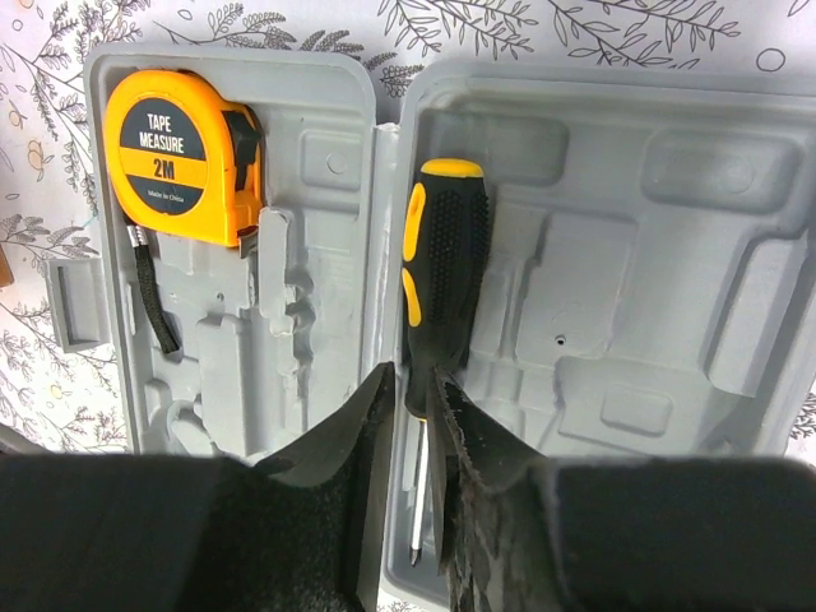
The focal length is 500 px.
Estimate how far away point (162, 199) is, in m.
0.183
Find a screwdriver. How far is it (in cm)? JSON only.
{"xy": [446, 241], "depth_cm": 14.2}
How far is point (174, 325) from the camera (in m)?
0.227
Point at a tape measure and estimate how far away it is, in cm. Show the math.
Pixel: (182, 147)
Edges: (182, 73), (182, 236)
Span in pixels = 236 - 73 = 163 px
Actual span: about 5.6 cm
Depth = focal length * actual span / span in pixels = 500 * 5.6 / 163 = 17.2 cm
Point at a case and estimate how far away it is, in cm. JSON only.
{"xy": [647, 315], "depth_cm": 15.0}
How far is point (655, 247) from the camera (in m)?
0.144
